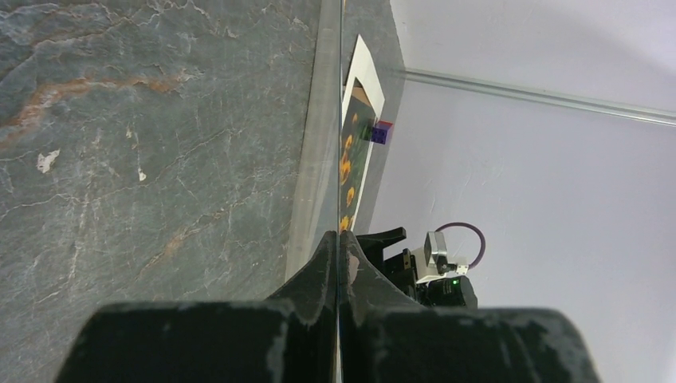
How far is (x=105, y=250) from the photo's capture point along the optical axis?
0.569 feet

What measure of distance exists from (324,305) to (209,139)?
7.42 inches

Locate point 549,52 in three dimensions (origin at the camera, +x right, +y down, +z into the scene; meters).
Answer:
(0.430, -0.293, 0.711)

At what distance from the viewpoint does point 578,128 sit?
934 millimetres

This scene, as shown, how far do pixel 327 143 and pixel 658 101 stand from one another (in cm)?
89.2

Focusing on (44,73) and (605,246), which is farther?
(605,246)

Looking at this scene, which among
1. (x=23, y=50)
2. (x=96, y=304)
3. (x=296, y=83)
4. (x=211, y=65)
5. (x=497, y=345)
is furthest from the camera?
(x=296, y=83)

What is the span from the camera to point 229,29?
222 mm

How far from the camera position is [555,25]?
1.992ft

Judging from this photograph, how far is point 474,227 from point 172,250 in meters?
0.913

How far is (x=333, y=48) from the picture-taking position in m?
0.387

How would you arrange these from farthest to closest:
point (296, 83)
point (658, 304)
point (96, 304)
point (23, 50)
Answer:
point (658, 304) > point (296, 83) > point (96, 304) > point (23, 50)

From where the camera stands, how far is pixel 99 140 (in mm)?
156

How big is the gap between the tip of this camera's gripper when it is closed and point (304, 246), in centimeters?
31.8

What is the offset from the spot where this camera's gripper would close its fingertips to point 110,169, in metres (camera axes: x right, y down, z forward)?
(-0.111, -0.030, 0.016)

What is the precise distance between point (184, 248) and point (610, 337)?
115.4cm

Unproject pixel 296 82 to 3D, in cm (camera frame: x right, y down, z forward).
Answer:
(-4.5, -10.6, 33.3)

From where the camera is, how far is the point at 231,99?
0.242 m

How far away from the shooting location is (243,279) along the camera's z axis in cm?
32.6

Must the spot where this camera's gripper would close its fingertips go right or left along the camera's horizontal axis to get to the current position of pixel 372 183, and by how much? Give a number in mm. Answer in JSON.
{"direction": "right", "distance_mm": 78}

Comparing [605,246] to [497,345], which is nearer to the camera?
[497,345]

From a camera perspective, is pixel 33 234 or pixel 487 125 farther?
pixel 487 125

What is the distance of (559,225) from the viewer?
95.2 cm

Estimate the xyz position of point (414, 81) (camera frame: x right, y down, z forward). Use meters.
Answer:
(0.211, -0.332, 1.031)

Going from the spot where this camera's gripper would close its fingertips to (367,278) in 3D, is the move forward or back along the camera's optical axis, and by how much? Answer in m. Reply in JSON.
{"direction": "back", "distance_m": 0.060}

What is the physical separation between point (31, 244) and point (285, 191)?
244mm

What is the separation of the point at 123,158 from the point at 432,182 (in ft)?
3.069
